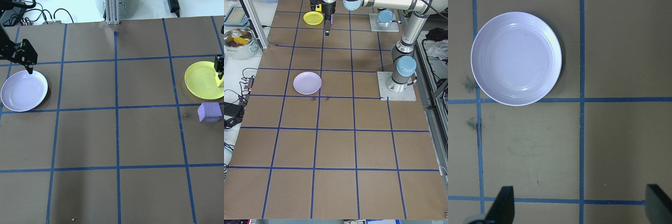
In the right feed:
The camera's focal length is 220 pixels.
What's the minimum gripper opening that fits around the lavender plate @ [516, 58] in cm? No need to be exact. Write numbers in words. twenty centimetres
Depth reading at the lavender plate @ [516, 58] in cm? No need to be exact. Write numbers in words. forty-nine centimetres
